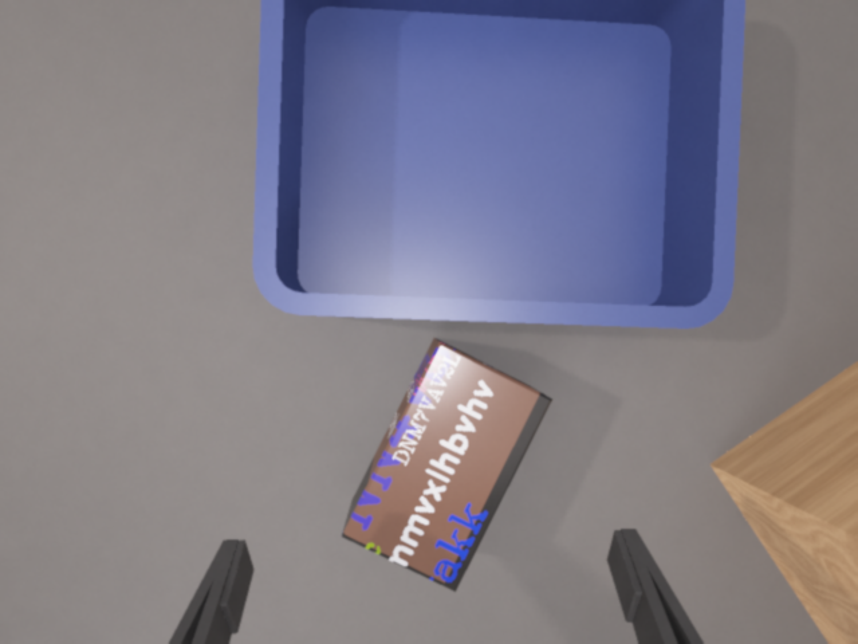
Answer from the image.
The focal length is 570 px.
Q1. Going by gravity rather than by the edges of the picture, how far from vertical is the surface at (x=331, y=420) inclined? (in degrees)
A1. 90 deg

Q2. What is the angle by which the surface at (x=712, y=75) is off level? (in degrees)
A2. 90 deg

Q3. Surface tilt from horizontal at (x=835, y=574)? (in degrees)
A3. 90 deg

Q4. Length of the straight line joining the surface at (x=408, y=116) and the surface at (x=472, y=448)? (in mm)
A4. 105 mm

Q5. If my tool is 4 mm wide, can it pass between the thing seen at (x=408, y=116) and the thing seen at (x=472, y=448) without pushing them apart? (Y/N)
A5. Y

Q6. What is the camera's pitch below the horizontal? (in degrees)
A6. 88 deg

